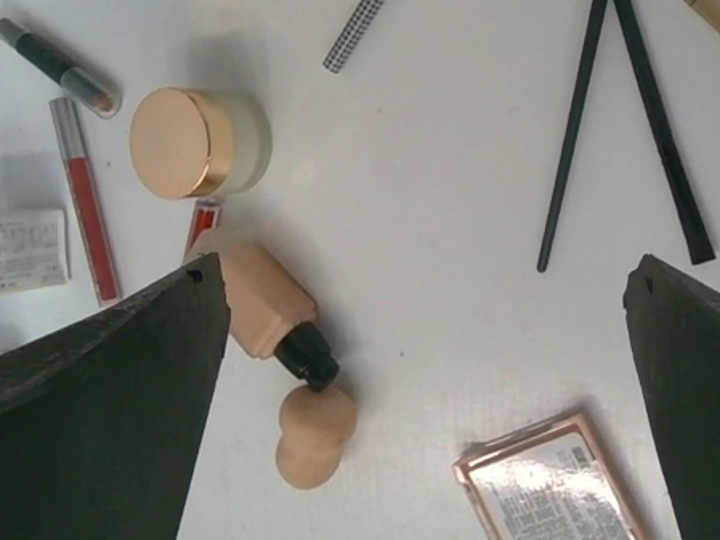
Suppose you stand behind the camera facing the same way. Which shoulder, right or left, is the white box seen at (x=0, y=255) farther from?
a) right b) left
a

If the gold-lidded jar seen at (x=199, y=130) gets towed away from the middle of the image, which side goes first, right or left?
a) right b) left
b

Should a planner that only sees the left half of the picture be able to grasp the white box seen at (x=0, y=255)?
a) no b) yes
b

